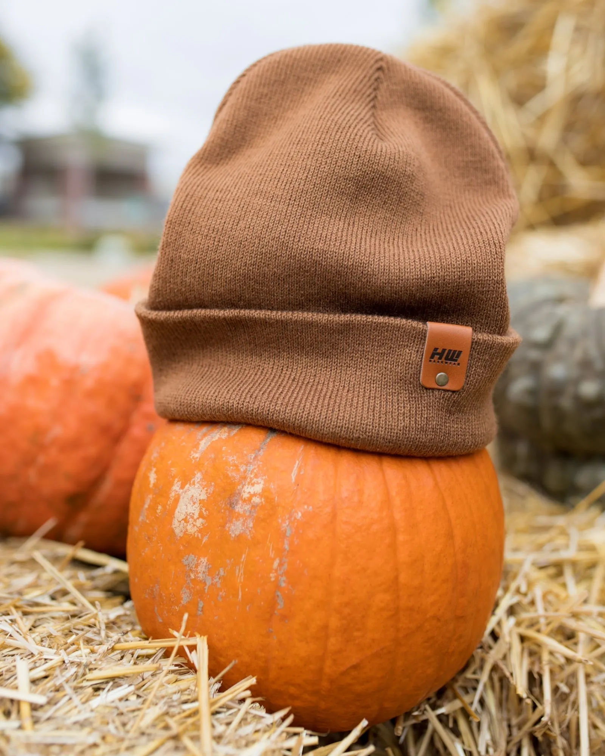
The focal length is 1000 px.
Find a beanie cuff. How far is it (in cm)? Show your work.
Pixel: (320, 378)
Opposite edges: (151, 353), (490, 402)
Size in pixels = √((490 - 151)² + (402 - 353)²) = 343 px
True size ≈ 20.2 cm
Distance from the camera = focal length · true size / size in pixels = 1000 · 20.2 / 343 = 58.9 cm
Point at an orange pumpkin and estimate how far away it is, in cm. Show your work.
Pixel: (315, 564)
Opposite edges: (131, 516), (490, 607)
Size in pixels = √((490 - 131)² + (607 - 516)²) = 370 px
True size ≈ 21.3 cm
Distance from the camera = focal length · true size / size in pixels = 1000 · 21.3 / 370 = 57.6 cm
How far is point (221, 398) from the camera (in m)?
0.59
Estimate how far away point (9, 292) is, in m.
0.81
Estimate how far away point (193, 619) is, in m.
0.58
